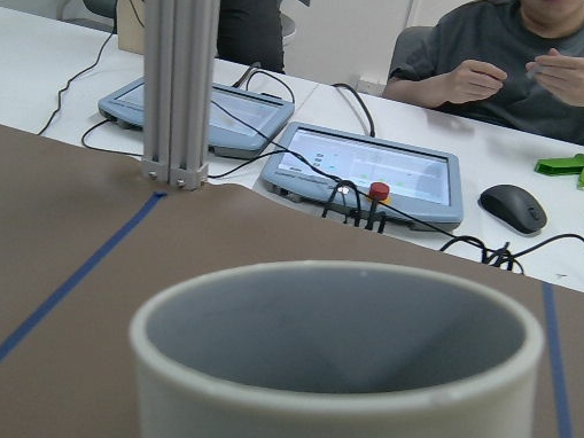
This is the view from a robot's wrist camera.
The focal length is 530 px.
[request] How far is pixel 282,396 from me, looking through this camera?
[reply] 0.087 m
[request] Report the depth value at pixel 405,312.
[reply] 0.154 m
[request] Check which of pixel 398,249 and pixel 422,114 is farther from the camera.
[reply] pixel 422,114
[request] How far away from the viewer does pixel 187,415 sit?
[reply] 0.094 m
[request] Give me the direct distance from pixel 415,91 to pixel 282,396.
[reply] 1.198 m
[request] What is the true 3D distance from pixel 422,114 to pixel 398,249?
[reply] 0.673 m
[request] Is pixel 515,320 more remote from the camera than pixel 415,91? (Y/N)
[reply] N
